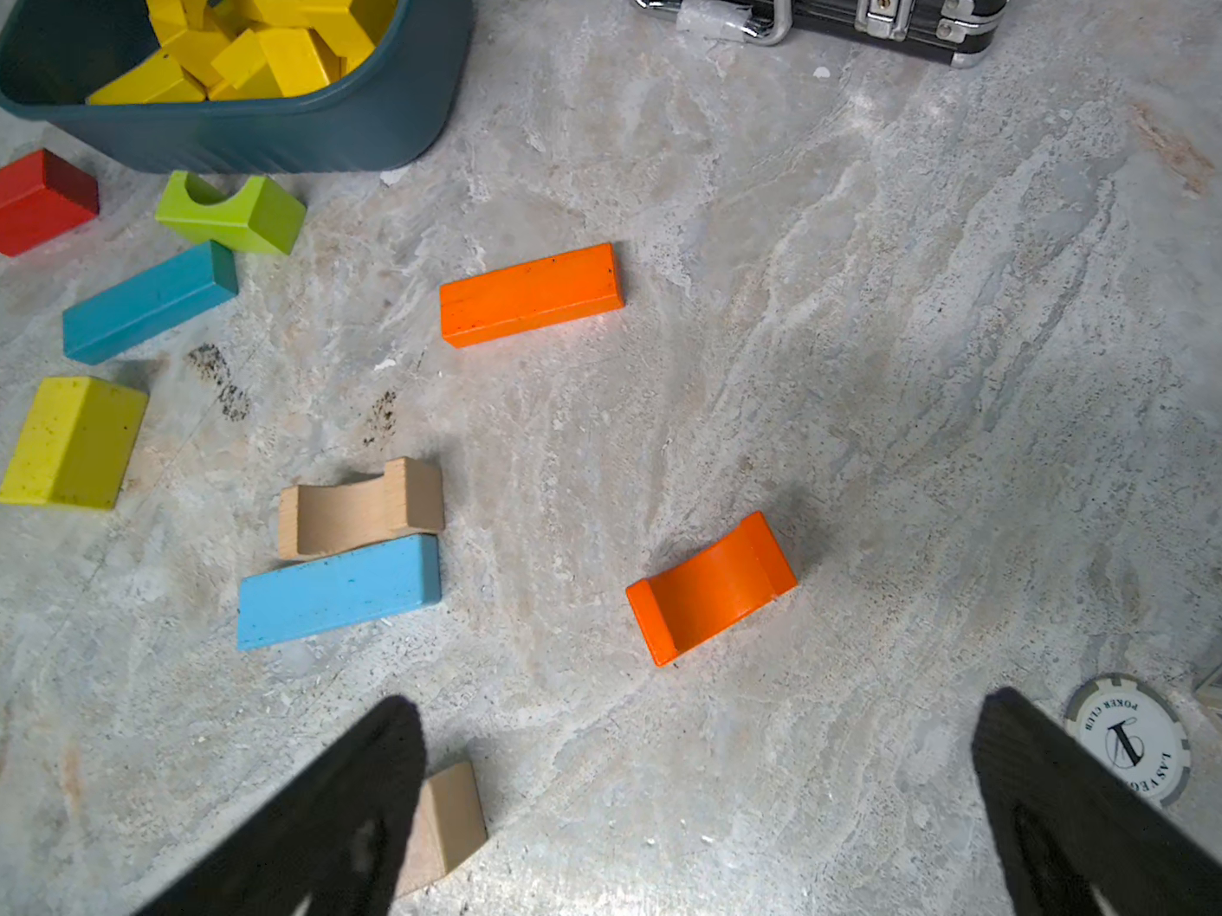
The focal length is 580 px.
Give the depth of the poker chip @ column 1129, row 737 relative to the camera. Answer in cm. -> ~21.4 cm.
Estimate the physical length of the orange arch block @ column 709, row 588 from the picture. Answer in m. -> ~0.059 m.
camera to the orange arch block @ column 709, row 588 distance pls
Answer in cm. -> ~24.0 cm.
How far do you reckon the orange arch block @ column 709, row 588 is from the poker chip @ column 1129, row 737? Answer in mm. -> ~161 mm.
